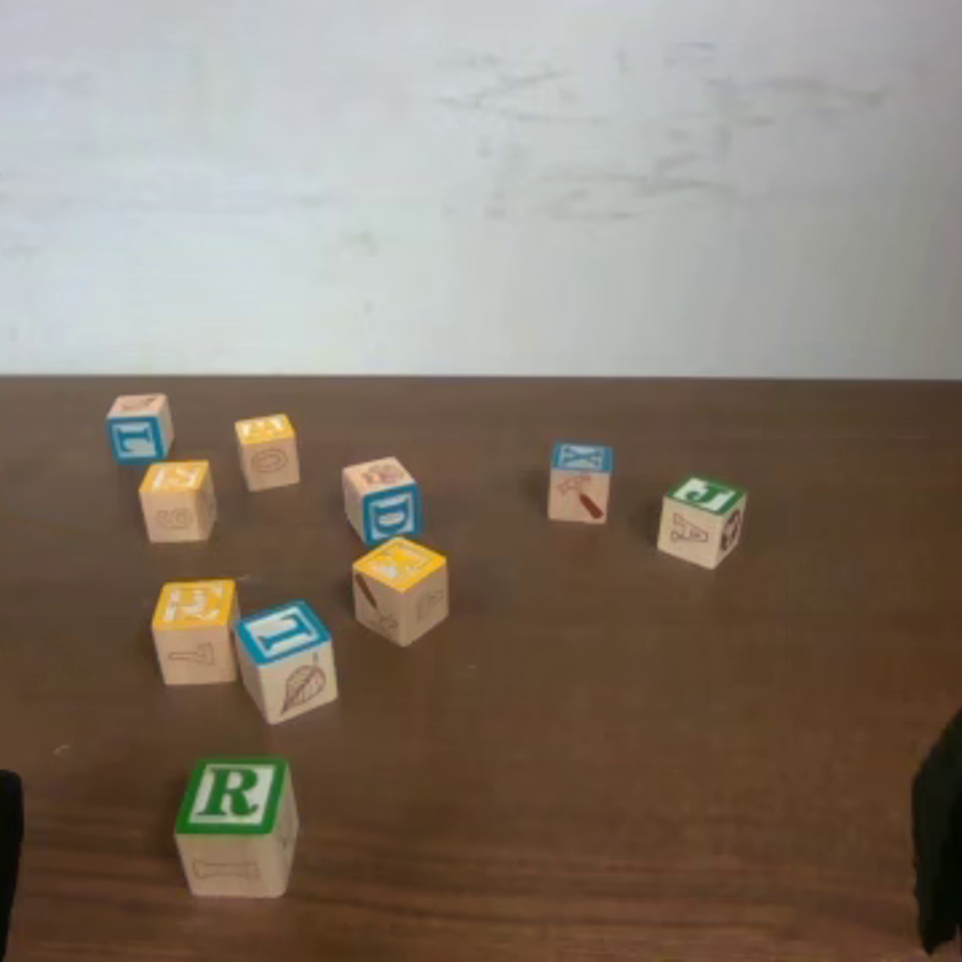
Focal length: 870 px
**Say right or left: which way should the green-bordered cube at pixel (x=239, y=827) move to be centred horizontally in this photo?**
right

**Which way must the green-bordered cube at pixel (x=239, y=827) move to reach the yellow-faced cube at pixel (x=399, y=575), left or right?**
right

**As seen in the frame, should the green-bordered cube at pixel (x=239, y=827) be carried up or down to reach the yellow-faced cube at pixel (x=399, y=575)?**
up

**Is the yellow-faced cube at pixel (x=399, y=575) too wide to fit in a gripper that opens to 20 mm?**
yes

